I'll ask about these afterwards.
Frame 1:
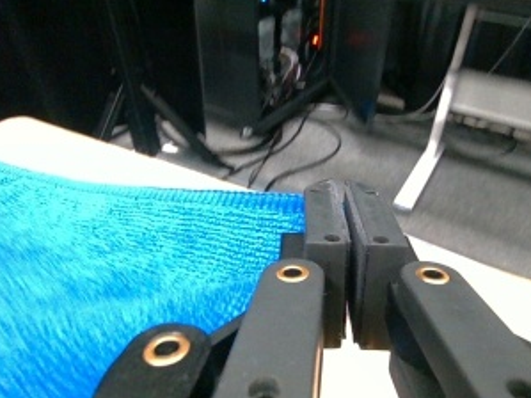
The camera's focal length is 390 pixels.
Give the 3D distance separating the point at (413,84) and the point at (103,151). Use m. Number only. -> 1.60
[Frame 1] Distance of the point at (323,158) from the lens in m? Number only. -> 1.56
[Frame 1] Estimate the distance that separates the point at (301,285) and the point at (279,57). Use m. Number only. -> 1.74
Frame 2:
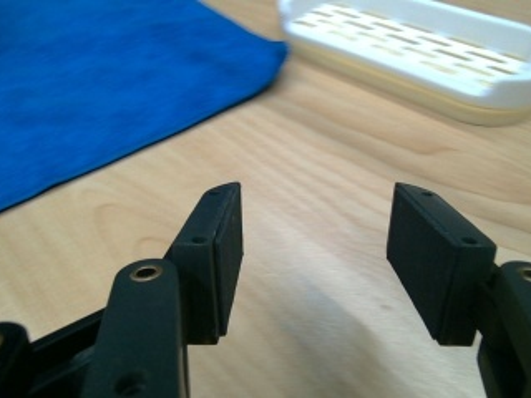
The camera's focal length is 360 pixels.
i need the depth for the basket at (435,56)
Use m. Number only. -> 0.20
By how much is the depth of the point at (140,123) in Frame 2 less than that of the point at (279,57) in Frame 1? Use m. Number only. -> 1.49
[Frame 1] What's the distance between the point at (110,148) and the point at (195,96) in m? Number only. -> 1.04
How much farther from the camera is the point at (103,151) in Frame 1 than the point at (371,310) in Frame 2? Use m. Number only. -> 0.37
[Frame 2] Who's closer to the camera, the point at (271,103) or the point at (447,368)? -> point at (447,368)
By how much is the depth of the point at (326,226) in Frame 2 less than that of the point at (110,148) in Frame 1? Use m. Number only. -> 0.35
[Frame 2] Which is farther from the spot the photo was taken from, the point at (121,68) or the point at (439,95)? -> point at (121,68)
